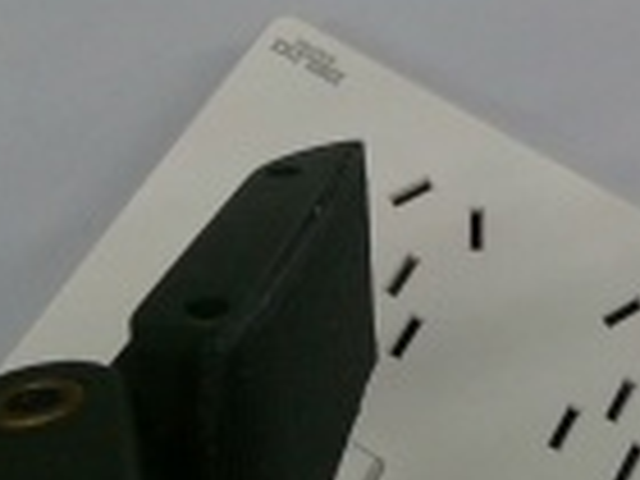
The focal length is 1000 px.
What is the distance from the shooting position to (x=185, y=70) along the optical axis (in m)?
0.219

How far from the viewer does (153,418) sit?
8.0 centimetres

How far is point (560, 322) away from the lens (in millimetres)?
170

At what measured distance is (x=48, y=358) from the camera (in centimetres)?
17.9

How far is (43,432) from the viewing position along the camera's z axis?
2.95 inches

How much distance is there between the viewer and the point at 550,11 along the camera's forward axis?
0.705 feet

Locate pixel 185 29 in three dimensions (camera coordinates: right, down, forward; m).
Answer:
(-0.027, -0.045, 0.222)

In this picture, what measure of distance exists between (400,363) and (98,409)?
99 millimetres

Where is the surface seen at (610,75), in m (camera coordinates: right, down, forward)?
(0.063, -0.036, 0.209)

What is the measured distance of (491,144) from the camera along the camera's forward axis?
7.13 inches

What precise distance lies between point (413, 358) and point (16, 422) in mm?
102

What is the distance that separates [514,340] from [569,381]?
0.012 metres

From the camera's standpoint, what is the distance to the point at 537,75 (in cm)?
21.0

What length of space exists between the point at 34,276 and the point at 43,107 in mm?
35

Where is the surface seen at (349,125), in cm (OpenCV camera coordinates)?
(0.6, -2.1, 18.5)

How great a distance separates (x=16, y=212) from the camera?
8.37 inches

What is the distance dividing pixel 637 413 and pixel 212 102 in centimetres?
9.4
